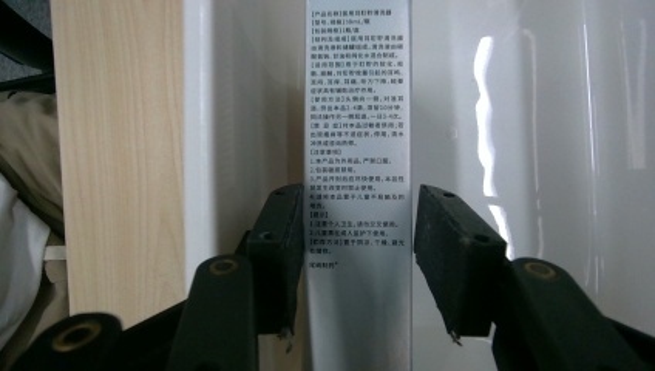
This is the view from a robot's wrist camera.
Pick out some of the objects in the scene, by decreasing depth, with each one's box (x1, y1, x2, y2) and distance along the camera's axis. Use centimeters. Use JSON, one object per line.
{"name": "beige fabric", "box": [0, 93, 63, 237], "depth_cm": 30.2}
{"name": "white plastic bin", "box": [184, 0, 655, 371], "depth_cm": 19.3}

